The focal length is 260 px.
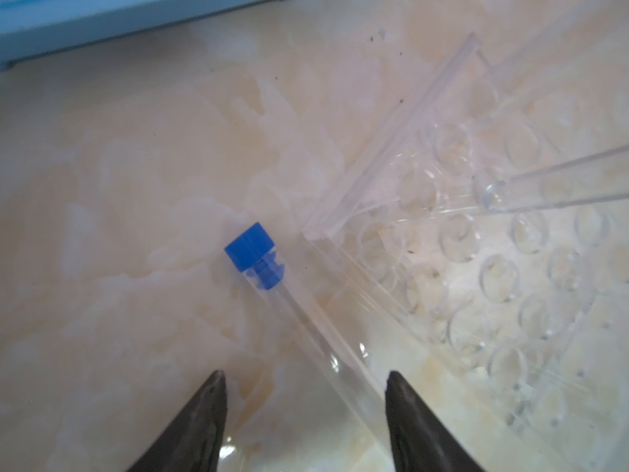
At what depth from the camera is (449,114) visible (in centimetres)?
11.7

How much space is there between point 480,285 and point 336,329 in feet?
0.22

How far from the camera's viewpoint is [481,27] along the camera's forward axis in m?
0.12

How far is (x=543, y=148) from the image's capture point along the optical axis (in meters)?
0.13

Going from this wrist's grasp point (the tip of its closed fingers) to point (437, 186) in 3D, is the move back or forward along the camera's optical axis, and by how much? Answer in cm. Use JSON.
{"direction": "forward", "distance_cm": 2.1}

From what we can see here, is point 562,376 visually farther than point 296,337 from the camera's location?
Yes

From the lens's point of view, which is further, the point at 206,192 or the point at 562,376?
the point at 562,376

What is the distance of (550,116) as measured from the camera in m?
0.13

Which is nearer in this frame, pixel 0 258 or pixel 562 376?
pixel 0 258

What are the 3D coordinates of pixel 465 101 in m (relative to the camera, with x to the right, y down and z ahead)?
(0.066, -0.056, 0.119)

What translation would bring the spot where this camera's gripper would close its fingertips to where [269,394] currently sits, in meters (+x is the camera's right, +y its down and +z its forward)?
(-0.012, 0.005, 0.004)

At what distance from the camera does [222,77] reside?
0.314 ft

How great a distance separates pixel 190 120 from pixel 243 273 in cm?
5.5

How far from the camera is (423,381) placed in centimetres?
11.3

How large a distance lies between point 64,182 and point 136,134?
0.03m

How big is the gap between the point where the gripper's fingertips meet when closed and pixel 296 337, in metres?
0.02

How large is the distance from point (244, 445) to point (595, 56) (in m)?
0.23

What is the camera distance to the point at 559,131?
0.13 metres

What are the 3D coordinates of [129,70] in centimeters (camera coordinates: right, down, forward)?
(-6.4, -5.4, 8.9)

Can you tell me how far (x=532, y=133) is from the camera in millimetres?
127

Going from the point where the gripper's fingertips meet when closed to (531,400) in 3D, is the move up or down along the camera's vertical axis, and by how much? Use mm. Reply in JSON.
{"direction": "down", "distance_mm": 20}

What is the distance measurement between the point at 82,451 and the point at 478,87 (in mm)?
201

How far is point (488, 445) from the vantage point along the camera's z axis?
11.9cm

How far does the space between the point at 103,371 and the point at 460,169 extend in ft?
0.51

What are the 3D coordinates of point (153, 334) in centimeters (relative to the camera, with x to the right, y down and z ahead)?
(-5.6, 3.2, 9.0)
